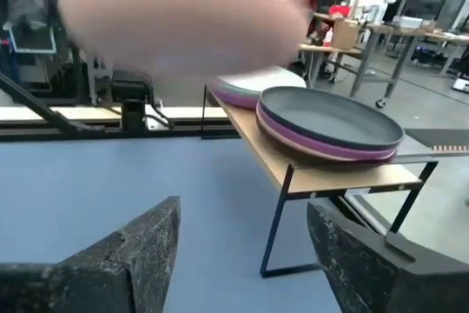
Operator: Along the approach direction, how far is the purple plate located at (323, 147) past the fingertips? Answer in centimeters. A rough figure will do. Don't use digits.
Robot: Twenty centimetres.
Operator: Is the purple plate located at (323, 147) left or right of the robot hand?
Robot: Right.
